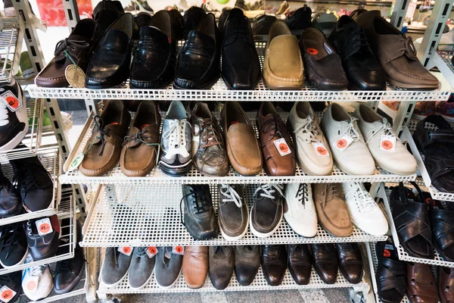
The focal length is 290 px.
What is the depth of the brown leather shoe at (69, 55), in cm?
96.0
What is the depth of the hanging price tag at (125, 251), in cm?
140.6
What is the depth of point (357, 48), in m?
1.004
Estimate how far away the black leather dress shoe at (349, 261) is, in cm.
141.3
